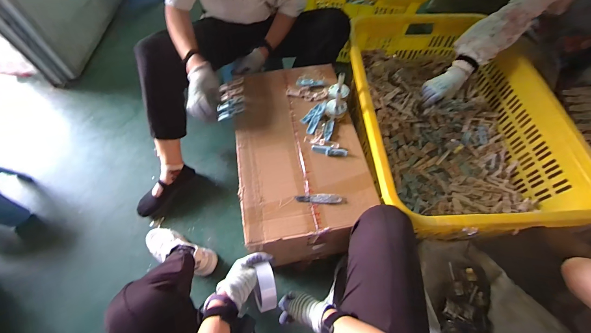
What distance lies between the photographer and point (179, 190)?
1015 millimetres

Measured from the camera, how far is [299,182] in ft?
2.383

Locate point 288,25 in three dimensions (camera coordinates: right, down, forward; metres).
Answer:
(-0.026, -0.537, 1.017)

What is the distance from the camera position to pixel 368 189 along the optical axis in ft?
2.326

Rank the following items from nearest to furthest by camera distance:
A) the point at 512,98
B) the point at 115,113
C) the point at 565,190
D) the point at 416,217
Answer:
1. the point at 416,217
2. the point at 565,190
3. the point at 512,98
4. the point at 115,113

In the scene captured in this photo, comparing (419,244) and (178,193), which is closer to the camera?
(419,244)

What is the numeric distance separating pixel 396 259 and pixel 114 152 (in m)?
1.166

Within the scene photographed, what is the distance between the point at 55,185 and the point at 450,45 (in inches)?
64.36

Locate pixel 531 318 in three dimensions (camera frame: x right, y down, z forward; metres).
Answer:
(0.658, 0.424, 0.746)

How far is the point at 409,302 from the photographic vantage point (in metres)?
0.519

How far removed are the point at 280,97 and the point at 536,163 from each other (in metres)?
0.812

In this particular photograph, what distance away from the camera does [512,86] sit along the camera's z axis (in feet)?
2.954

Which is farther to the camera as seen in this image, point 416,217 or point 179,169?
point 179,169

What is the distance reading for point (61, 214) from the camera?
985 millimetres

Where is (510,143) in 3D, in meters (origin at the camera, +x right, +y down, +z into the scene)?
(0.737, -0.078, 0.918)

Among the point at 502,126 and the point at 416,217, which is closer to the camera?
the point at 416,217

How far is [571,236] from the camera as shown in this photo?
0.852m

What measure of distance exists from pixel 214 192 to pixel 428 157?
823mm

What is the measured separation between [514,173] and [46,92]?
6.667 ft

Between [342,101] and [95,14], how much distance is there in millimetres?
1441

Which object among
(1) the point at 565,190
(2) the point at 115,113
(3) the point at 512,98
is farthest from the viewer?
(2) the point at 115,113

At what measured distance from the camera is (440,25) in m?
1.034

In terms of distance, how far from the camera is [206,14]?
1.039 meters
